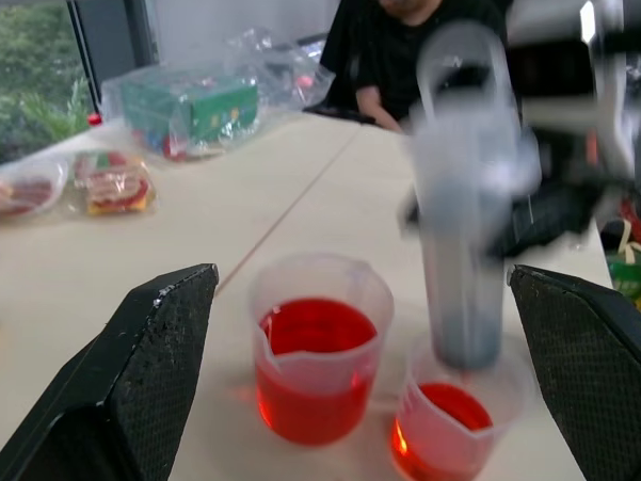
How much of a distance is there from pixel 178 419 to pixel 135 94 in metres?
0.615

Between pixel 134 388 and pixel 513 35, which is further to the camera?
pixel 513 35

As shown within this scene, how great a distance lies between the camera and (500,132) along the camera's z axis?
144 millimetres

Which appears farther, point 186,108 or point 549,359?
point 186,108

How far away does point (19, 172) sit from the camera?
0.475m

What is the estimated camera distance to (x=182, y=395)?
7.7 cm

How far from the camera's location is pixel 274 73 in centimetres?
71.3

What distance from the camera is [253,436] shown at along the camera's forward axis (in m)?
0.290

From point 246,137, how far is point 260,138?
0.024 metres

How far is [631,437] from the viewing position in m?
0.061

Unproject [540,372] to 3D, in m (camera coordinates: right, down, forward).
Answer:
(0.047, 0.029, 0.089)

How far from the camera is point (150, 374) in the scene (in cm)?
6.6

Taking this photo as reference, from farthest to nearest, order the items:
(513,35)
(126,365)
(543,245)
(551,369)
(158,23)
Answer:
(158,23) → (513,35) → (543,245) → (551,369) → (126,365)

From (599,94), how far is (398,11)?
1.020m

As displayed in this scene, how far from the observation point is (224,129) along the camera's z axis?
642mm

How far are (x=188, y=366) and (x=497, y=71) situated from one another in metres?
0.138

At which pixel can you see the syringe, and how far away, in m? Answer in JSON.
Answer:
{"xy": [463, 236], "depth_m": 0.155}

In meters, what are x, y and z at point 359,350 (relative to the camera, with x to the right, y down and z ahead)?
(0.022, 0.062, 0.233)
